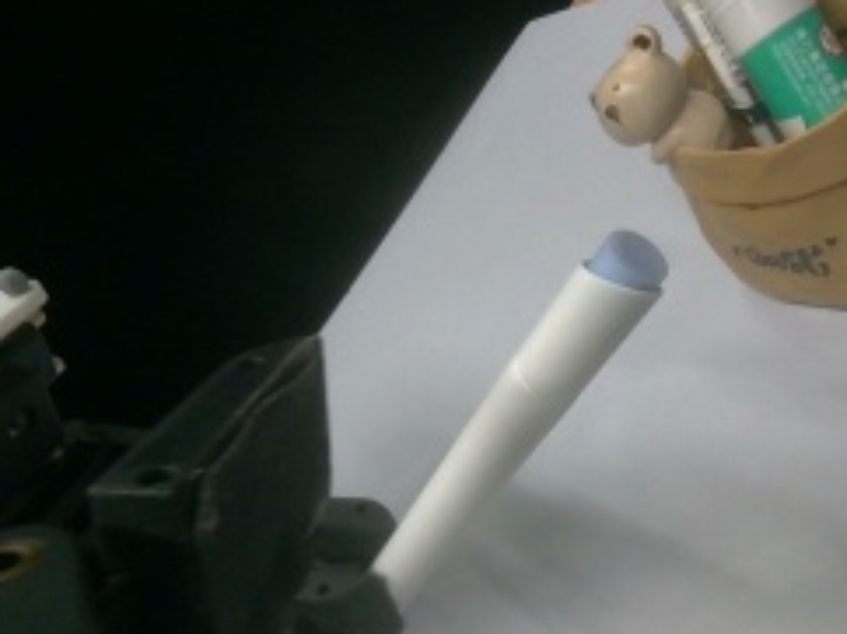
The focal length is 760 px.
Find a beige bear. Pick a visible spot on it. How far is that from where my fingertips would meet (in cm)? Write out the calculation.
Where the fingertips would meet: pixel (587, 386), depth: about 11.2 cm
Beige bear: pixel (666, 113), depth: about 21.0 cm
Ahead = object depth - fingertip depth = 21.0 - 11.2 = 9.8 cm
Right of the fingertips: about 3.0 cm
Down from the fingertips: about -7.0 cm
Total distance = sqrt(ahead^2 + right^2 + down^2) = sqrt(9.8^2 + 3.0^2 + (-7.0)^2) = 12.4 cm
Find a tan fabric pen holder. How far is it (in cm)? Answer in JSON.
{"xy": [834, 211], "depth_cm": 20.2}
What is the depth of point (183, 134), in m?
0.871
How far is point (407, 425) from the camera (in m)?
0.379
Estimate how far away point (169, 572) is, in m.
0.065
